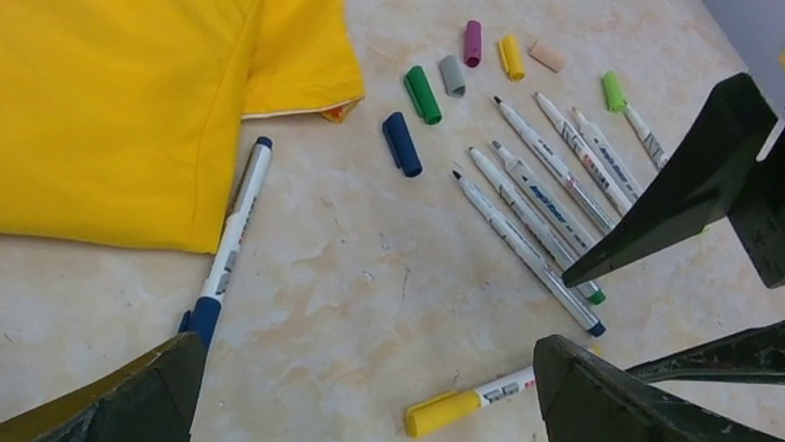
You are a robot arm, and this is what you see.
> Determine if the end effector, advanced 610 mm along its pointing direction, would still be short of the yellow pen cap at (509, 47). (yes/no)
no
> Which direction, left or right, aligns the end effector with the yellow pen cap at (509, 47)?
My answer: right.
